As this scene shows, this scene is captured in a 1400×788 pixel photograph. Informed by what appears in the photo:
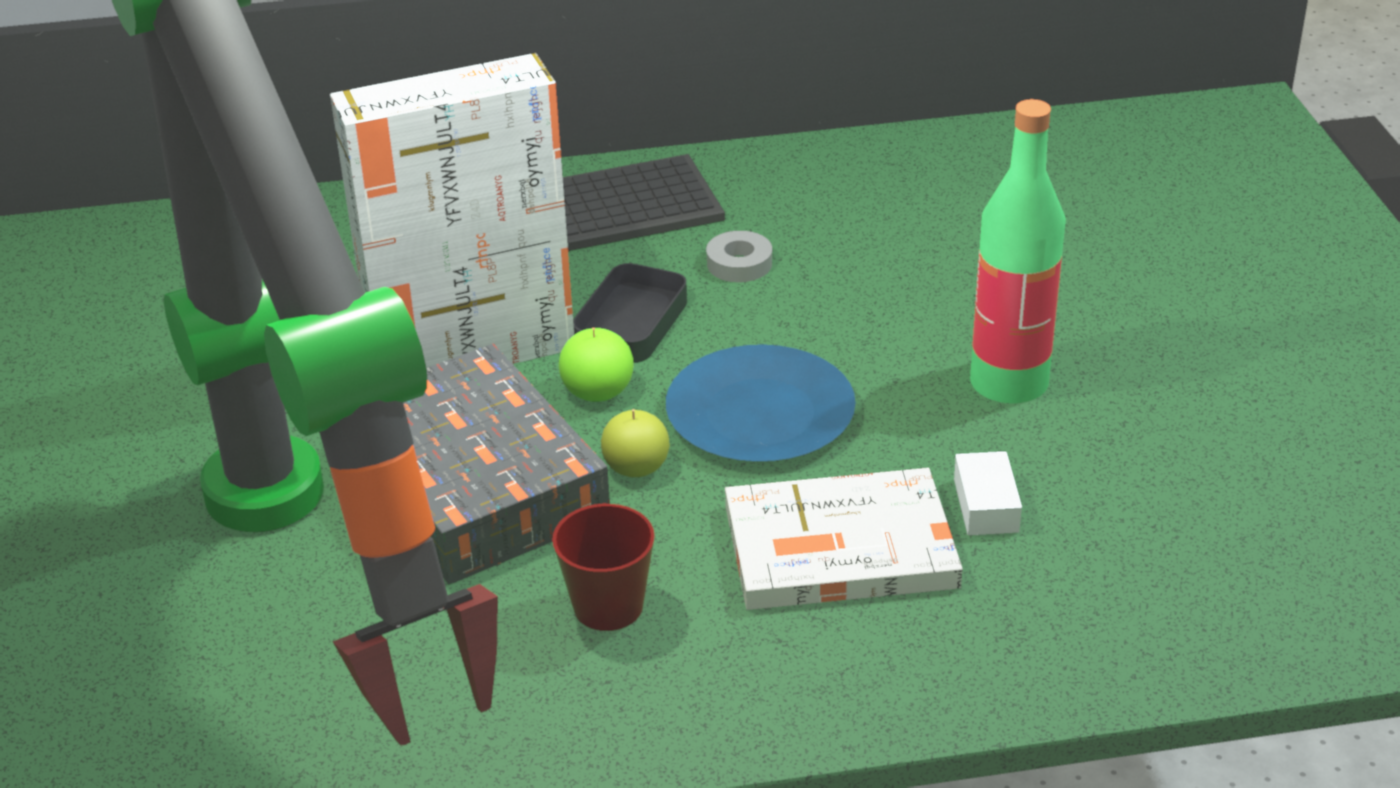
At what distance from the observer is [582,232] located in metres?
2.18

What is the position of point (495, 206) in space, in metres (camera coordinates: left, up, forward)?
(0.191, 0.176, 1.903)

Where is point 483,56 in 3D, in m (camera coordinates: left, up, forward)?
(0.238, 0.371, 2.236)

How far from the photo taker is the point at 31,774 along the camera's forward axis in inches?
63.09

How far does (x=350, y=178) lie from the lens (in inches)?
72.69

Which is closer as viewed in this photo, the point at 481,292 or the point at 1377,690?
the point at 1377,690

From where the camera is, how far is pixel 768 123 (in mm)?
2347

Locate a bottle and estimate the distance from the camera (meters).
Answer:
[1019,270], 1.856 meters

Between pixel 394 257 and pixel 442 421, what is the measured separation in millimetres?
167

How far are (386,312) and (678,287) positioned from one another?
717 millimetres

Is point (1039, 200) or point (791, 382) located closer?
point (1039, 200)

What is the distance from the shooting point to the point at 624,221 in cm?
218.8

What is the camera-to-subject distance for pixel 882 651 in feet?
5.54

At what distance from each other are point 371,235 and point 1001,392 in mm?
613

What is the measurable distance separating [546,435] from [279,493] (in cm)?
24.3

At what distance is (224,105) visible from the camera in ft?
4.73

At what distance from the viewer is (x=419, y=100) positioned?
182.7 centimetres

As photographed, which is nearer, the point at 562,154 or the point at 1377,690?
the point at 1377,690
